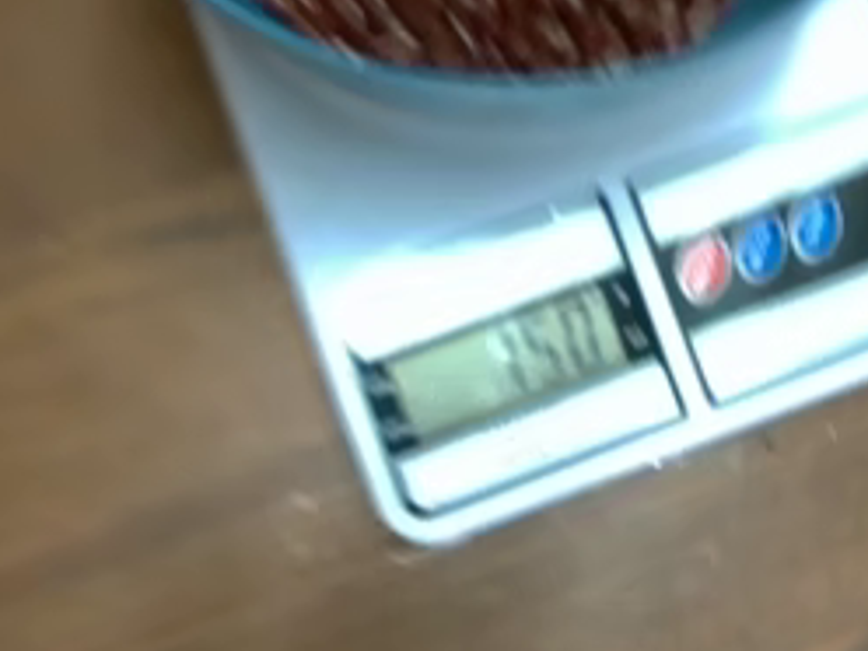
> Let's figure out how wide the display is. Give it in metres. Tell me briefly.
Side to side, the width of the display is about 0.02 meters.
> The display — how long is it? Give it in metres. Tell me briefly.
At its longest, the display measures roughly 0.05 meters.
> Estimate depth: the display. Give it in metres. Tell me briefly.
From where the picture was taken, the display is about 0.26 meters away.
